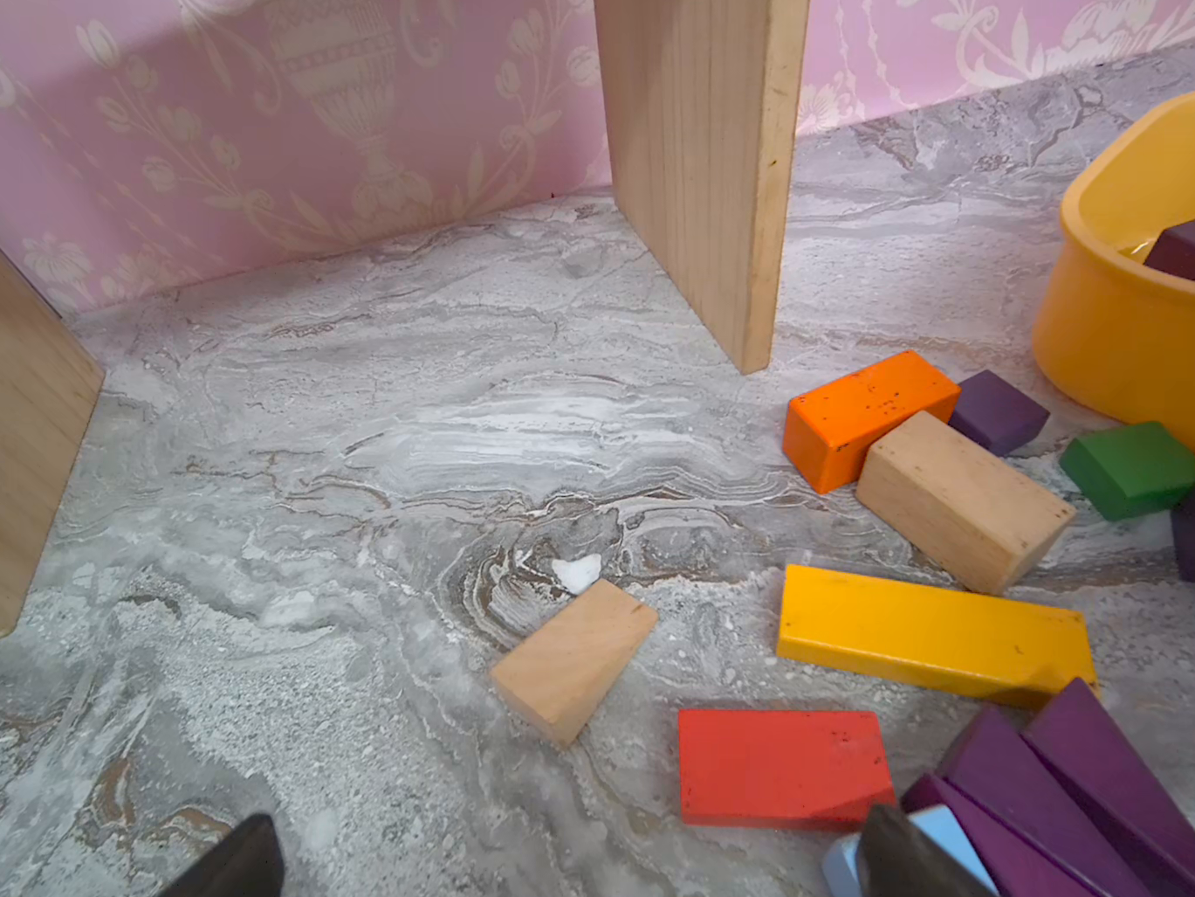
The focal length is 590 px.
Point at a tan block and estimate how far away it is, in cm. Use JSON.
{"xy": [947, 495], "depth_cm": 20.4}
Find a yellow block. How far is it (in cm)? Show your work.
Pixel: (988, 648)
Edges: (932, 688), (949, 590)
Size in pixels = √((949 − 932)² + (688 − 590)²) = 99 px
True size ≈ 3.1 cm
Distance = focal length × true size ÷ size in pixels = 590 × 3.1 ÷ 99 = 18.5 cm
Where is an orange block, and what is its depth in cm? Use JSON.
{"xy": [842, 415], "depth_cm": 23.3}
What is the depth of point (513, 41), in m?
0.41
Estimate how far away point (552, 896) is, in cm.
17.9
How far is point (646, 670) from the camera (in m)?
0.22
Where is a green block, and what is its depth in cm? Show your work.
Pixel: (1133, 470)
Edges: (1093, 504), (1166, 431)
Size in pixels = √((1166 − 1093)² + (504 − 431)²) = 103 px
True size ≈ 3.7 cm
Distance = focal length × true size ÷ size in pixels = 590 × 3.7 ÷ 103 = 21.2 cm
